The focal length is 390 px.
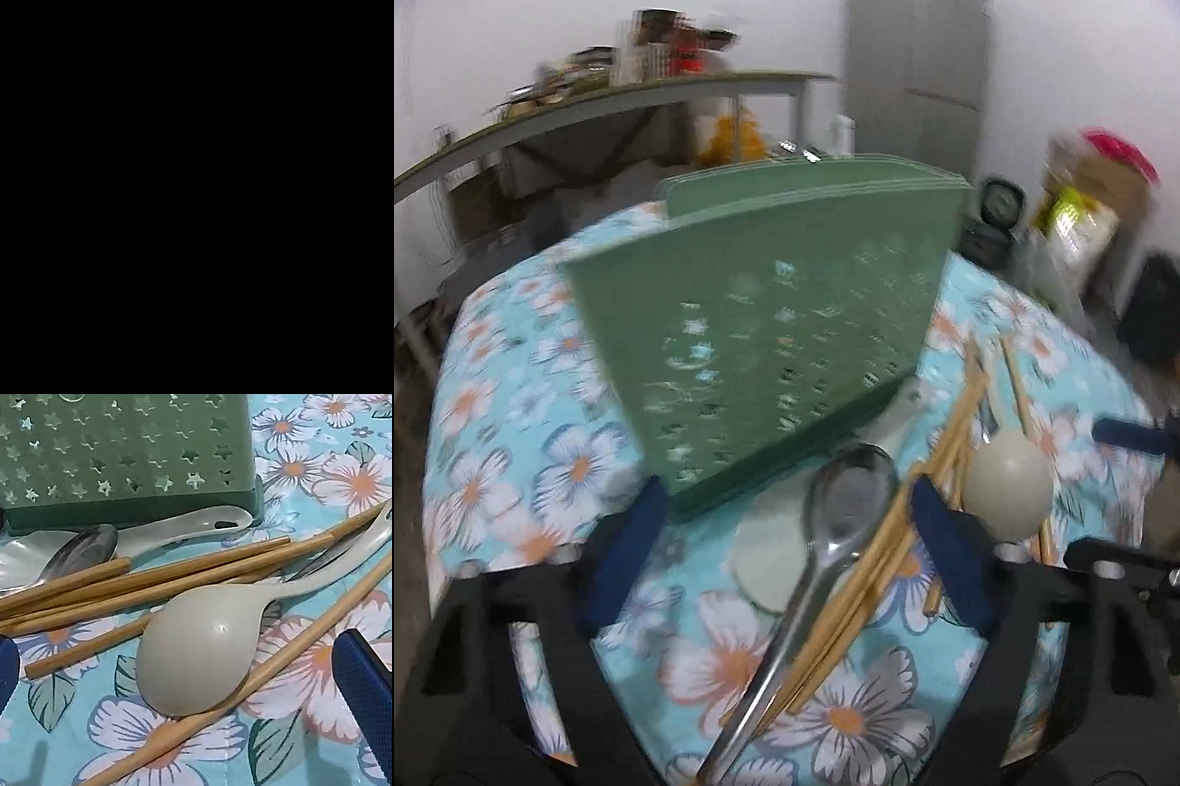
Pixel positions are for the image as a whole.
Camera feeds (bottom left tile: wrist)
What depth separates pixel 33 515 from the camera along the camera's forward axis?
246 mm

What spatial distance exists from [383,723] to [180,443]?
16.9 cm

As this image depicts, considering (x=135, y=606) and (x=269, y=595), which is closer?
(x=269, y=595)

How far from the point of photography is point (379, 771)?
123 millimetres

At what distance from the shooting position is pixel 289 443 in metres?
0.27

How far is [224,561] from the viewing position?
0.20m

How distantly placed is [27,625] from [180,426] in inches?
5.24

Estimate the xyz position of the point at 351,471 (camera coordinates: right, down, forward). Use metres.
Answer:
(0.108, -0.078, 0.239)

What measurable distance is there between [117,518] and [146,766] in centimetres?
15.4

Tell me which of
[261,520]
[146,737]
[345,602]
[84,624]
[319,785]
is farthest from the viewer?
[261,520]

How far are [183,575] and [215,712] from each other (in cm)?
7.6

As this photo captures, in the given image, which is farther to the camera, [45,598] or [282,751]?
[45,598]

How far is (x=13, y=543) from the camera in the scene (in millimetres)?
235

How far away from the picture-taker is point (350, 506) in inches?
8.62

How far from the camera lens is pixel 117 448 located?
0.665 feet

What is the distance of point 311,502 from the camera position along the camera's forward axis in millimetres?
228

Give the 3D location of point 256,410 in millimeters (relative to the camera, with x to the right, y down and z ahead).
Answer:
(56, -159, 317)

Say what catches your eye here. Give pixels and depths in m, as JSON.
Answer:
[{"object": "pale flat scoop", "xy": [176, 527], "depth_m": 0.215}, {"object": "green perforated utensil holder", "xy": [108, 410], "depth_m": 0.185}, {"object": "beige ladle spoon", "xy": [208, 650], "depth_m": 0.149}]
